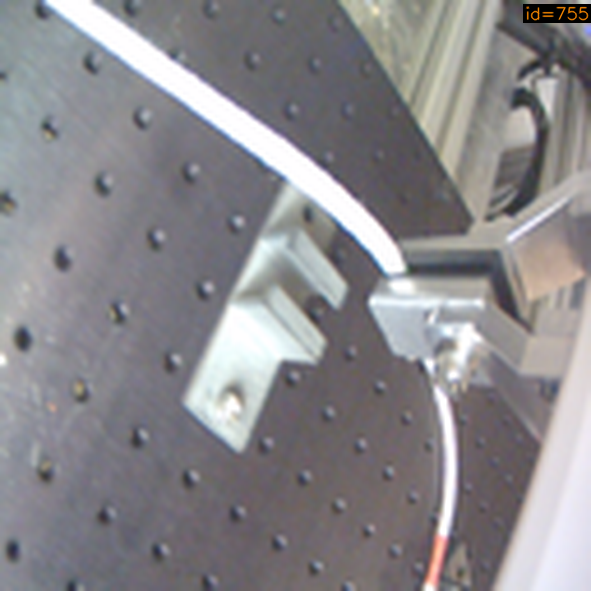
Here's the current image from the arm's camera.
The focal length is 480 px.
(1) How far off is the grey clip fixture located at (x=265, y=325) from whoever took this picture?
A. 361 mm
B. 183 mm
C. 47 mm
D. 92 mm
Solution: B
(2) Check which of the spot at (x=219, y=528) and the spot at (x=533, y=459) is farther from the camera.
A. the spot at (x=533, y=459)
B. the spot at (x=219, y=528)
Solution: A
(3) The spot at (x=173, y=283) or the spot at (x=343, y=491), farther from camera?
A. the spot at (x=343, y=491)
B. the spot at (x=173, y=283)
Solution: A
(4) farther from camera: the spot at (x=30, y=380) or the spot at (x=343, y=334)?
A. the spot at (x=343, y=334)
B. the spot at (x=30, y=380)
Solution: A
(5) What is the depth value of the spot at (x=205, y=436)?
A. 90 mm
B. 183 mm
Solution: B
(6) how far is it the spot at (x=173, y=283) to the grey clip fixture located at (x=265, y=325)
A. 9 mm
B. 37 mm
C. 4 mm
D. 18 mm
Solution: B
